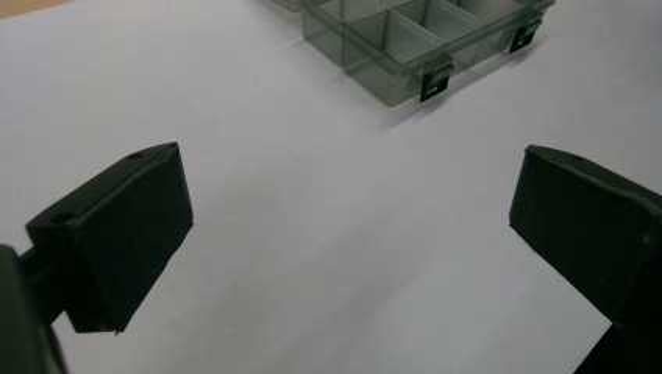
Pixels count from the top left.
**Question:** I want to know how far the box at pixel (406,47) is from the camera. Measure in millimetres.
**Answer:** About 283 millimetres.

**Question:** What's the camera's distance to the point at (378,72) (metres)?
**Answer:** About 0.255 metres.

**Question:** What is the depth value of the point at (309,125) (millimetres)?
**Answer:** About 256 millimetres.

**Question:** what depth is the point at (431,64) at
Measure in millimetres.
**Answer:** About 247 millimetres.

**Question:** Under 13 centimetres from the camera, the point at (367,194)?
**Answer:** No.

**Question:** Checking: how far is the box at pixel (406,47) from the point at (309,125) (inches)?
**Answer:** About 4.3 inches.

